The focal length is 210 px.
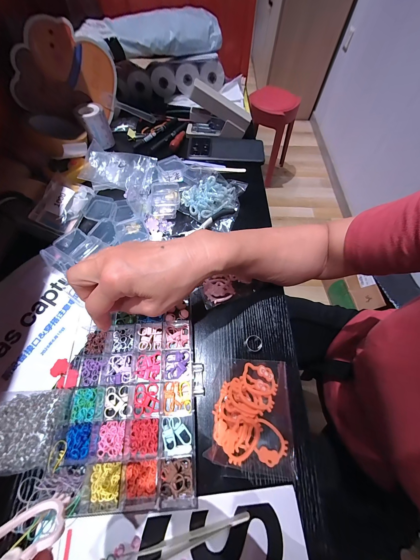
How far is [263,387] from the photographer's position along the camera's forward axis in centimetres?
24.7

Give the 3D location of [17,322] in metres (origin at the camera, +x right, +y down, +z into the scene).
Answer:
(-0.256, 0.056, 0.281)

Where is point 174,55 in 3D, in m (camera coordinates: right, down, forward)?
(-0.074, -0.465, 0.439)

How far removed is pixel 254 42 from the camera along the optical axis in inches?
65.07

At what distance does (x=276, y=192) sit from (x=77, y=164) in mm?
1281

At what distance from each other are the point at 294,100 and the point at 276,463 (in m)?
1.399

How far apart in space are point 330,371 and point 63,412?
43.7 centimetres

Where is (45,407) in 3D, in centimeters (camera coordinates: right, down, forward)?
(-17.7, 13.8, 22.9)

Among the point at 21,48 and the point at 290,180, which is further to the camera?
the point at 290,180

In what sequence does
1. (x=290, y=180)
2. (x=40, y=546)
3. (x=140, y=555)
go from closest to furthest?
1. (x=40, y=546)
2. (x=140, y=555)
3. (x=290, y=180)

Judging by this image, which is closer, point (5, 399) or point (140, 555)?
point (140, 555)

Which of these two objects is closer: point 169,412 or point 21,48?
point 169,412

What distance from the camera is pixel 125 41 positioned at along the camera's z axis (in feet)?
1.311

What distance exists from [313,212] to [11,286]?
145.5 cm

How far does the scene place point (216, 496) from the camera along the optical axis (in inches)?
8.14

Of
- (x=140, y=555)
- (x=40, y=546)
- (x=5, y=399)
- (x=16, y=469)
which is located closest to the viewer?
(x=40, y=546)

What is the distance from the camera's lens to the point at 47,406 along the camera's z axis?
0.752 ft

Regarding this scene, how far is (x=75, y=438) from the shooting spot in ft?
0.729

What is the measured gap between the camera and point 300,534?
19.4 cm

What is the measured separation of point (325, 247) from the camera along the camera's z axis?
0.947 feet

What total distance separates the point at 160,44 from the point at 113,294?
529mm

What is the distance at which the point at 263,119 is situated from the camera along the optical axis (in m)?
1.094

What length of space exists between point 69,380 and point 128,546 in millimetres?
163
